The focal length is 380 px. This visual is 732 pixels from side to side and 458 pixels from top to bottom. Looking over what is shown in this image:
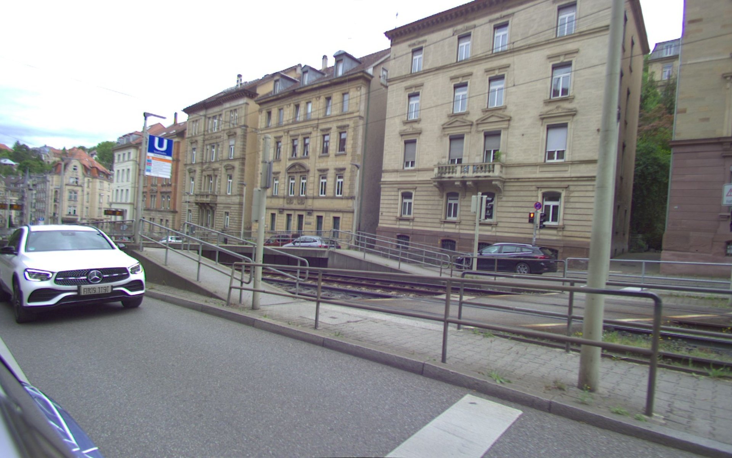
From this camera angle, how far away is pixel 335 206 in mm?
32011

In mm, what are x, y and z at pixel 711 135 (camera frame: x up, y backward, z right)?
(3943, -16740, 15441)

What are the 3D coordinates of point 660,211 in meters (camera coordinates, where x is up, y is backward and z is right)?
(1.25, -30.84, 24.31)

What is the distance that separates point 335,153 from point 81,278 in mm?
26101

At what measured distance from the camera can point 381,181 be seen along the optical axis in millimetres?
28848

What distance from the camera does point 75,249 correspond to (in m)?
8.19

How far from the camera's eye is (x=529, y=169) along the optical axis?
21.8m

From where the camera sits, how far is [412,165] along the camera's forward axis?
27.7 metres

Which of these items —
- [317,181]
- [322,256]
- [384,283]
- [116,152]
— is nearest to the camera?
[384,283]

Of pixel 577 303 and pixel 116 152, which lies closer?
pixel 577 303

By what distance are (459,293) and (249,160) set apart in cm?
3606

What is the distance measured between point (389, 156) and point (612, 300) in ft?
67.2

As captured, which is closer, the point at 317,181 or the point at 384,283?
the point at 384,283

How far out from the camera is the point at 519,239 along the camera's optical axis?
21964 millimetres

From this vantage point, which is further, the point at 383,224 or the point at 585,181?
the point at 383,224

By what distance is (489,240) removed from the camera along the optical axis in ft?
75.3

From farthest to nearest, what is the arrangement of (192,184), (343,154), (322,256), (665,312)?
(192,184), (343,154), (322,256), (665,312)

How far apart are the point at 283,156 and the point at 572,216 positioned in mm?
25811

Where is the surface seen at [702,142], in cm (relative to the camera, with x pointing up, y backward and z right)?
(363, -1681, 1510)

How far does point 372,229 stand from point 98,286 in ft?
84.8

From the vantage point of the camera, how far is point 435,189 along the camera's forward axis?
25744 millimetres

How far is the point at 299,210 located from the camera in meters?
34.8

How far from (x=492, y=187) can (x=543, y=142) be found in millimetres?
3642
